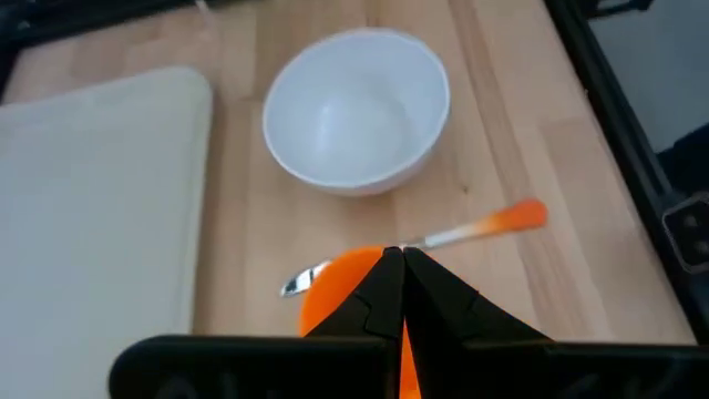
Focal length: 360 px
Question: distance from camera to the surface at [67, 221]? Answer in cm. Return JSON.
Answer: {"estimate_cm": 38.7}

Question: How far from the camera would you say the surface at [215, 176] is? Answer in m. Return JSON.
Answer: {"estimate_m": 0.371}

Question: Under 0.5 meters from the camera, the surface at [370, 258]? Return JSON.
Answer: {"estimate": true}

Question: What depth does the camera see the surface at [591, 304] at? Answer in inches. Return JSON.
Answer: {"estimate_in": 10.1}

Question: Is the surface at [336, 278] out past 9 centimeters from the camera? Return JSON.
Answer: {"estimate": true}

